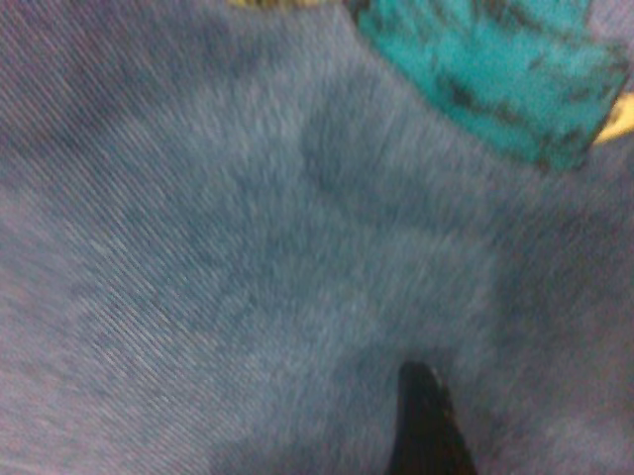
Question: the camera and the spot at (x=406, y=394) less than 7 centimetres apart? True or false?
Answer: false

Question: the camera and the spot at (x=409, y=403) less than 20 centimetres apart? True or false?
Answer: true

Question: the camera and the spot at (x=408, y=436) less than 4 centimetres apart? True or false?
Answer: false

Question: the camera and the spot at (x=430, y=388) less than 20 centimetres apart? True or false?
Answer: true

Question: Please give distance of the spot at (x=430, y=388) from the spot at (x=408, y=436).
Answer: 2 centimetres

